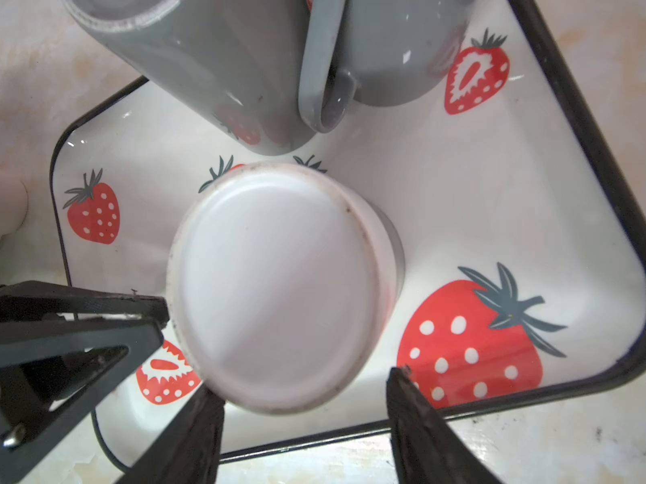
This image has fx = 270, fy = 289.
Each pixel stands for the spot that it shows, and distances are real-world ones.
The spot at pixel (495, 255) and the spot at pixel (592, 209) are 1.9 inches apart.
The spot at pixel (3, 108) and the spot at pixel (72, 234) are 7.2 inches apart.
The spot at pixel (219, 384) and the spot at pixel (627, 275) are 7.4 inches apart.
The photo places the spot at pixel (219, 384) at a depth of 3.1 inches.
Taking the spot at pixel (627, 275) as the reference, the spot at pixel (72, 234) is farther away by 2.9 inches.
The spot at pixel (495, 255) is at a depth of 6.2 inches.
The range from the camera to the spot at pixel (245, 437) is 7.5 inches.
